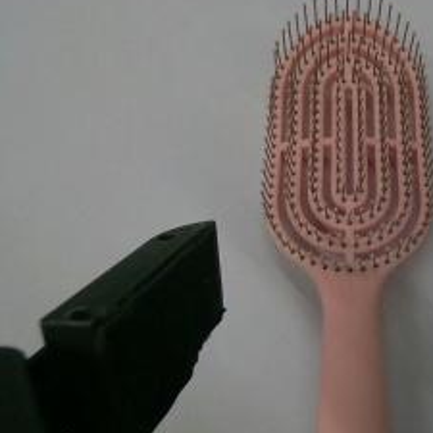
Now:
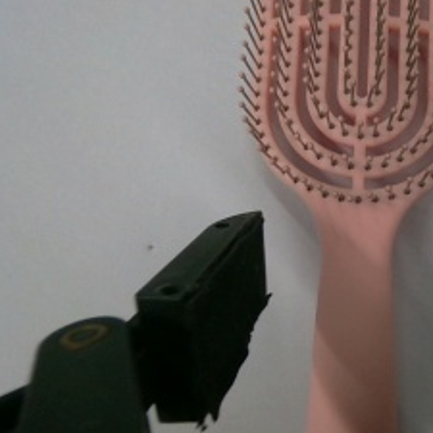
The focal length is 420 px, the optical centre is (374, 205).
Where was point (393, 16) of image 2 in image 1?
[370, 137]
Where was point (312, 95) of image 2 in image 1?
[312, 195]
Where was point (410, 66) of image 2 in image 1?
[384, 171]
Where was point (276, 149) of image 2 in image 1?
[285, 236]
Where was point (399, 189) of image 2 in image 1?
[381, 260]
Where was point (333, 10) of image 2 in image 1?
[326, 134]
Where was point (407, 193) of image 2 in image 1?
[387, 263]
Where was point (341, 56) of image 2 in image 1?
[333, 167]
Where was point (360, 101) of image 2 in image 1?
[348, 197]
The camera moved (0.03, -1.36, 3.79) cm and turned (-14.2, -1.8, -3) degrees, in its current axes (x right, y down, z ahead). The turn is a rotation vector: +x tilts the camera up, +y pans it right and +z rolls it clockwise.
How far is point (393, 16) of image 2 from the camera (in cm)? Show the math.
In image 1: (370, 137)
Lens distortion: small
Without the rotation = (370, 137) rotated by (14.2, 1.8, 3) degrees = (390, 24)
Disparity in y = 24 - 16 = 8 px, too small to triangulate
Depth: about 13.4 cm
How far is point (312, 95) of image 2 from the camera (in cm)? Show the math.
In image 1: (312, 195)
Lens distortion: small
Without the rotation = (312, 195) rotated by (14.2, 1.8, 3) degrees = (327, 85)
Disparity in x = 327 - 312 = 15 px
Pixels from centre = 327 - 374 = -47 px
Depth = (focal length * move right - pixels from centre * move ahead) / disparity = (420 * 0.03 - (-47) * 3.79) / 15 = (12.6 - (-178.13)) / 15 = 190.73 / 15 = 12.7 cm
